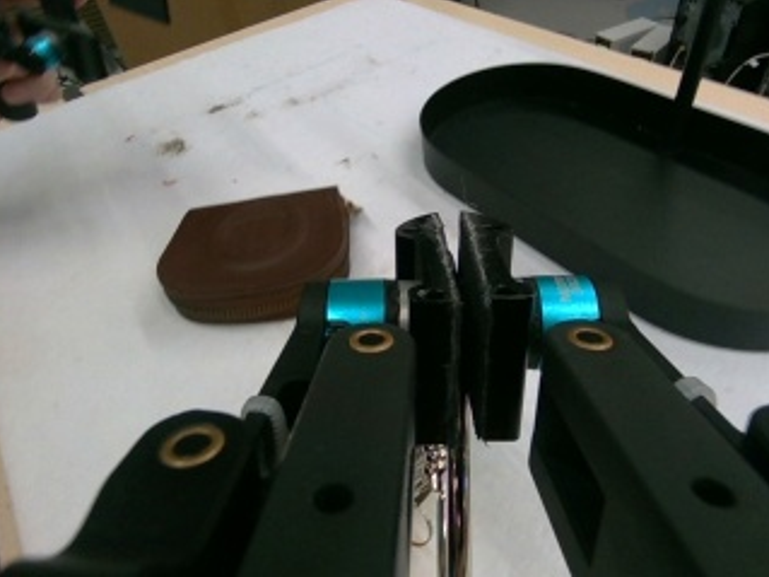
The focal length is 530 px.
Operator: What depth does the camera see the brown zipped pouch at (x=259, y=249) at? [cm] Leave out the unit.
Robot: 29.3
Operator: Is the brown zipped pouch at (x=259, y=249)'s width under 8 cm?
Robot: Nope
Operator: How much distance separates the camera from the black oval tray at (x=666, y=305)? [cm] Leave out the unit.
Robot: 25.1
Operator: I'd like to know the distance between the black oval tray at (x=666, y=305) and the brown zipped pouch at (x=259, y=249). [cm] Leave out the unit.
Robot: 21.3
